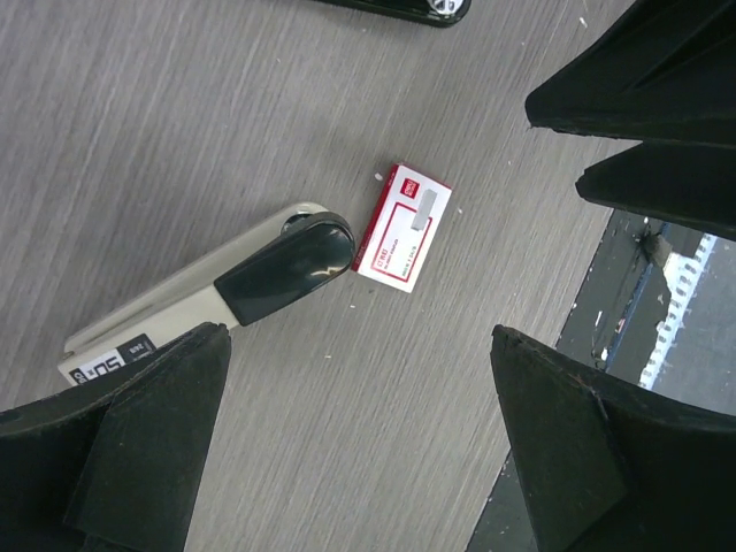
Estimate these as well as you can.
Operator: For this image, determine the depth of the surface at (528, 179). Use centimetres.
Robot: 31.4
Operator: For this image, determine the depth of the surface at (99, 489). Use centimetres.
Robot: 7.6
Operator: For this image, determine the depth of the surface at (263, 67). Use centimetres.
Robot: 23.7
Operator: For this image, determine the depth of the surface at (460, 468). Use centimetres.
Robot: 33.8
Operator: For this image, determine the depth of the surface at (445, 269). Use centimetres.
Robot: 30.2
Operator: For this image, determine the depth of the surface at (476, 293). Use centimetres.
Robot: 31.4
